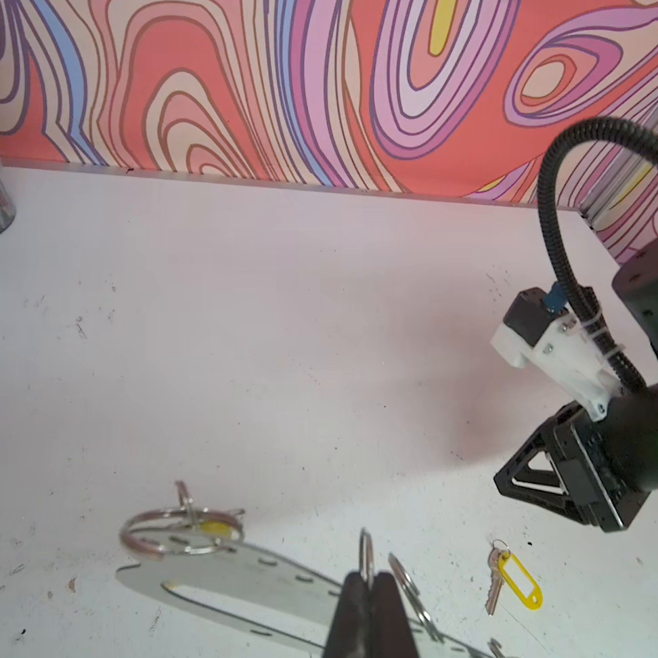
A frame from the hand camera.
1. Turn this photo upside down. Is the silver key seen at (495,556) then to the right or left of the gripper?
left
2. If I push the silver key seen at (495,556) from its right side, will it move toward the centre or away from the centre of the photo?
toward the centre
